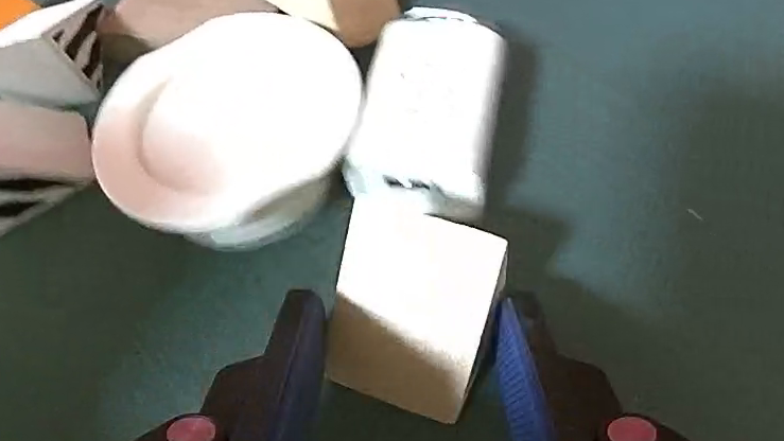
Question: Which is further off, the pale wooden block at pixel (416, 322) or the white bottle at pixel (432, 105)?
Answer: white bottle

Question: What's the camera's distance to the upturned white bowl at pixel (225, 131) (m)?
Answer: 0.144

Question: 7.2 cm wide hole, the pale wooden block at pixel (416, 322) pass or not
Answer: yes

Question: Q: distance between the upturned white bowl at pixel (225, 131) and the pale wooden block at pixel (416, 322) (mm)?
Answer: 62

